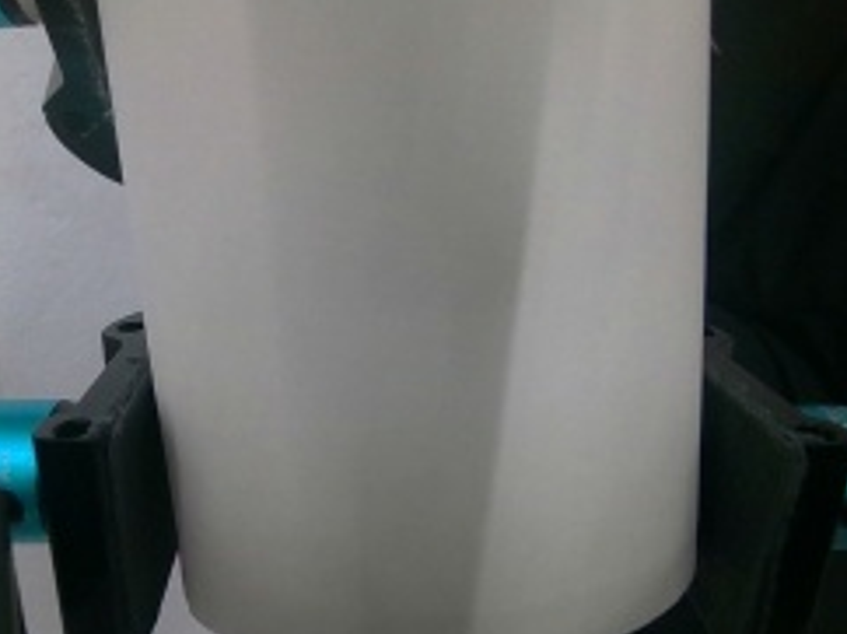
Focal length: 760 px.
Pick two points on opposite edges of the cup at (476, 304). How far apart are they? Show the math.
Physical size ≈ 5.6 cm
Edges: (145, 304), (701, 304)
Size in the image = 701 - 145 = 556 px
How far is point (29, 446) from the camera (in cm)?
7.6
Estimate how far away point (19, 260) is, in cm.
19.7
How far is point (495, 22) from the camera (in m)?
0.06
